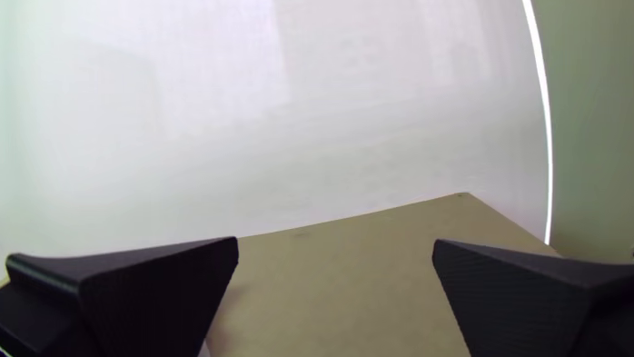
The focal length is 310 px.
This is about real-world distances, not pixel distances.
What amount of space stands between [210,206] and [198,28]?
0.353 m

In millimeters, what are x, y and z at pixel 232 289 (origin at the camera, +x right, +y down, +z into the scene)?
(-116, 150, 393)

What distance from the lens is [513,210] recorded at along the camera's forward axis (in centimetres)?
61.1

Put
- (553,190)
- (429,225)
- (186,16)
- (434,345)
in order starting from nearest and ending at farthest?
(434,345) < (429,225) < (186,16) < (553,190)

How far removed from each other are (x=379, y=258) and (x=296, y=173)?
251mm

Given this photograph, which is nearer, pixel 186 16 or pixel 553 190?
pixel 186 16

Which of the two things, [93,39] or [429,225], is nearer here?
[429,225]

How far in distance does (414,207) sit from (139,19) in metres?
0.675

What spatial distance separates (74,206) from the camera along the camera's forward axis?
1.960 feet

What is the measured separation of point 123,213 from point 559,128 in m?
1.024

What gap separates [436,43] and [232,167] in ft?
1.528

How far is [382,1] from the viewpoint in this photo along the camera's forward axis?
1.712ft

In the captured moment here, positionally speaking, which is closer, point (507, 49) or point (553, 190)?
point (507, 49)

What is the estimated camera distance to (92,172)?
582 millimetres

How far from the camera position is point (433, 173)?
0.587 metres

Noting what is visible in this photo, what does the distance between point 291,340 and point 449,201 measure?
1.243ft

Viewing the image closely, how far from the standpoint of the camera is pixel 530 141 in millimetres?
579

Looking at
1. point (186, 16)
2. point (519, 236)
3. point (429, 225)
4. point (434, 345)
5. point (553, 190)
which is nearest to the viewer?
point (434, 345)

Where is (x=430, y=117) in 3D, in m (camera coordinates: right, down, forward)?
(0.219, -0.117, 0.567)

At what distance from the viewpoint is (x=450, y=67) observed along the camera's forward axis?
548 mm

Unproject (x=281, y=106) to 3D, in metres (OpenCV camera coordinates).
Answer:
(-0.067, -0.131, 0.562)

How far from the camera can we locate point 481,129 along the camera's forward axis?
572 mm

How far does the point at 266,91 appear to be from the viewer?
0.556m
